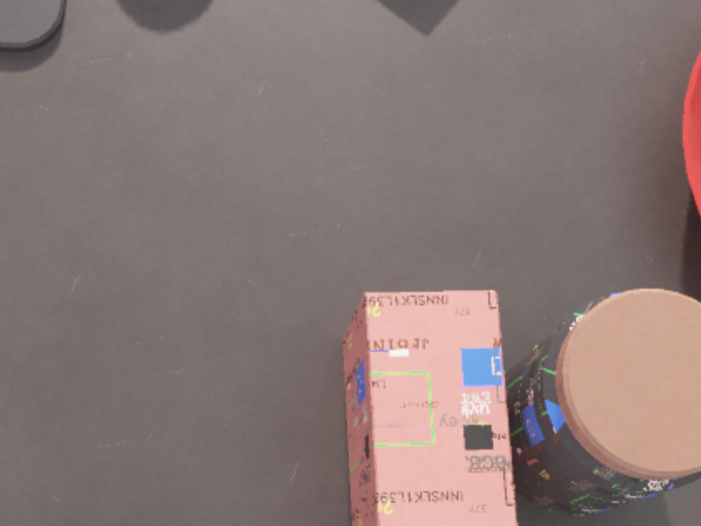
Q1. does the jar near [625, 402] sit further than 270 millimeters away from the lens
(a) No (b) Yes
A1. (b)

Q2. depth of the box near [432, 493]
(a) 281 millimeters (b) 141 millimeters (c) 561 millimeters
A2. (c)

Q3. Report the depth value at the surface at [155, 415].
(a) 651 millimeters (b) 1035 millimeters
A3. (a)

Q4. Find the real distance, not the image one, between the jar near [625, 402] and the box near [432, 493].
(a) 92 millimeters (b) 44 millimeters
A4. (a)

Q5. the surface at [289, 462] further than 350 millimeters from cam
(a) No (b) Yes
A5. (b)

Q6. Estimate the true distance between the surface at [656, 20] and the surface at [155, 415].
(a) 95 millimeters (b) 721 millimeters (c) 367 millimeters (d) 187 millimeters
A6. (c)

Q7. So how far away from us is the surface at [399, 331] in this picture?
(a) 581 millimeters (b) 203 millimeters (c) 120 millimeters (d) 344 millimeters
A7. (a)

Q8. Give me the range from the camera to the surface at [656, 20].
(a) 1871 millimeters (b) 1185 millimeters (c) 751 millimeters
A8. (c)

